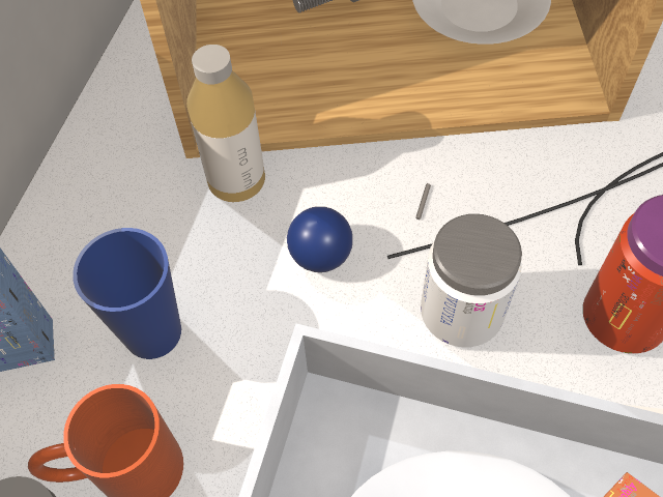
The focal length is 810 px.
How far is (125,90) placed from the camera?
82.7 cm

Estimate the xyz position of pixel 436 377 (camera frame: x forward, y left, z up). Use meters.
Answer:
(0.598, -0.077, -0.094)

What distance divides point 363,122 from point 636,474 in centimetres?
38.8

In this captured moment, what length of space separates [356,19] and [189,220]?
287 mm

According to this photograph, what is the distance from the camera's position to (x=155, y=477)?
57.2 cm

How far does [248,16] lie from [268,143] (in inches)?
6.82

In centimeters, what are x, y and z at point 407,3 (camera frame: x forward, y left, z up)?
(86.2, -8.0, 25.9)

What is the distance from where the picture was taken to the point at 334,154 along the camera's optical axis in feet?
2.55

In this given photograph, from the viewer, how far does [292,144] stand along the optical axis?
77.7 centimetres

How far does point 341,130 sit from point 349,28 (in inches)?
5.34

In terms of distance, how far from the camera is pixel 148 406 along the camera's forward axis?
0.57 m

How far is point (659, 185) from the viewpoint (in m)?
0.75

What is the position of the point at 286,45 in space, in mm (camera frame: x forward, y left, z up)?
(837, 47, 210)

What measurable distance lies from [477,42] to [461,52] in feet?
0.07

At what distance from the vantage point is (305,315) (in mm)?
692

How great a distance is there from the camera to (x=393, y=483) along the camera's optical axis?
0.61 m

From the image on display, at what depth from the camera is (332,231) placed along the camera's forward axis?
671 mm
